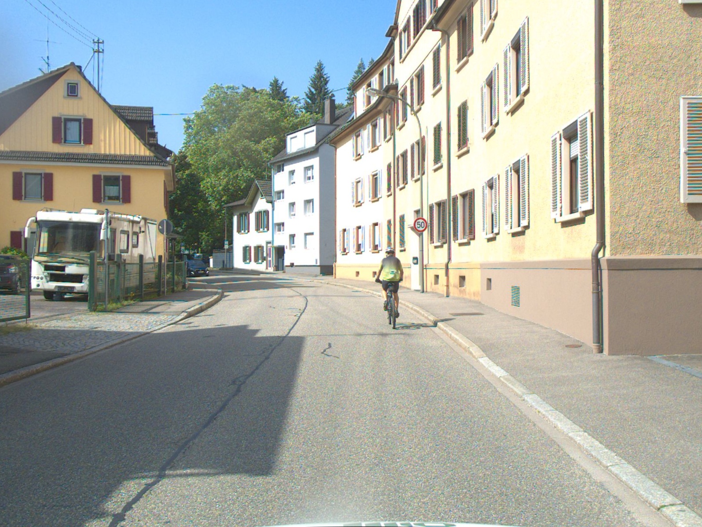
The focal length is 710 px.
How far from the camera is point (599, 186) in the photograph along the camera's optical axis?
1074cm

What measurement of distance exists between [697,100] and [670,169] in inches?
41.6

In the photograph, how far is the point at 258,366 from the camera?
410 inches

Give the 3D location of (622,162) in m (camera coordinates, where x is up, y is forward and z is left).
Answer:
(1.44, 10.55, -4.07)

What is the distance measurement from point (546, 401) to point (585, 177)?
5136 mm

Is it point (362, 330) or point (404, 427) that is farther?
point (362, 330)

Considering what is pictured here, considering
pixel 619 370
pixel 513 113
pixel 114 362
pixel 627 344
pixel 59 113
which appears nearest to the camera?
pixel 619 370

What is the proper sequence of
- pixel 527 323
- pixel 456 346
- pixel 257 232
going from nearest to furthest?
pixel 456 346 → pixel 527 323 → pixel 257 232

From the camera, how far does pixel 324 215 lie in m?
61.2

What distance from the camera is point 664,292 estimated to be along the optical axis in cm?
1047

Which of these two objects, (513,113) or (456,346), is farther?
(513,113)

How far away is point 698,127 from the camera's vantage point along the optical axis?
34.4 feet

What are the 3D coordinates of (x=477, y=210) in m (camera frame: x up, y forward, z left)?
(1.60, 22.39, -4.00)

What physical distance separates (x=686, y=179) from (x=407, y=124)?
2313 centimetres

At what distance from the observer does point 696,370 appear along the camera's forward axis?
926 cm

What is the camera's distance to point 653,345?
1048cm

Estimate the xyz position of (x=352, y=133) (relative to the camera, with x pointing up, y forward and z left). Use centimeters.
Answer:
(799, 4572, -10)

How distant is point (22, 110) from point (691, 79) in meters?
32.0

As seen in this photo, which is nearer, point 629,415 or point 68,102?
point 629,415

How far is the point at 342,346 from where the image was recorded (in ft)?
41.9

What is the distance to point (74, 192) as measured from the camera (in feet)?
114

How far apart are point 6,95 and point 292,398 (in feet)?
104

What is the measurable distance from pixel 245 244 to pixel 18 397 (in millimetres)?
65755
